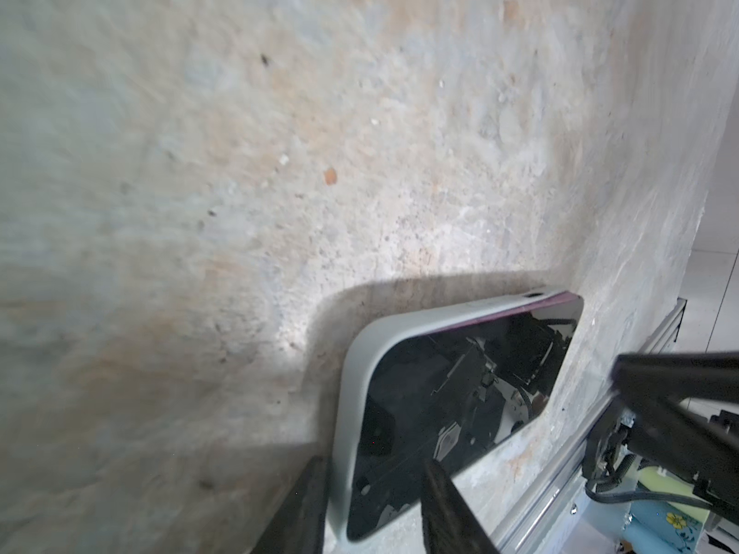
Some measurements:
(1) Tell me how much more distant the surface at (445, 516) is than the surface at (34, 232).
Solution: 2.0 cm
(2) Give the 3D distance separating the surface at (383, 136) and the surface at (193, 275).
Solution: 5.7 cm
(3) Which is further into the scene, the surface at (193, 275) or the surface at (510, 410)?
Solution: the surface at (510, 410)
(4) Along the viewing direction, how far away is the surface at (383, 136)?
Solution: 8.6 cm
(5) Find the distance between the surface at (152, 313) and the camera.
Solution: 6.1 cm
